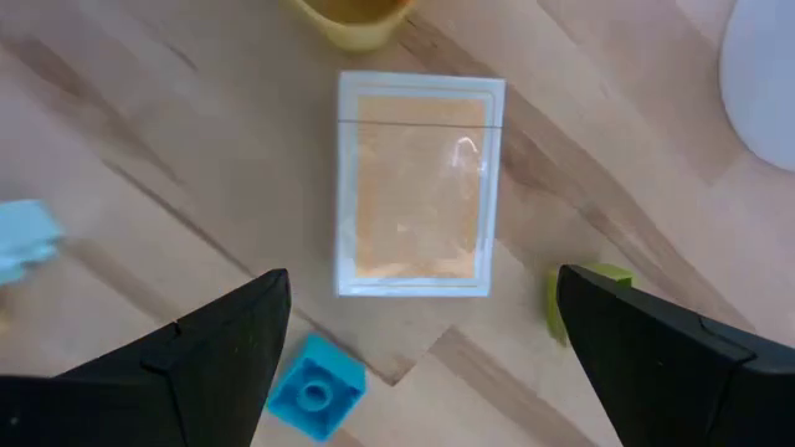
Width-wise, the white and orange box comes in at 6.4 centimeters.
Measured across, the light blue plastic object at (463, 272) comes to 6.5 centimeters.
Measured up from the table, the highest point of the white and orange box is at 2.0 centimeters.
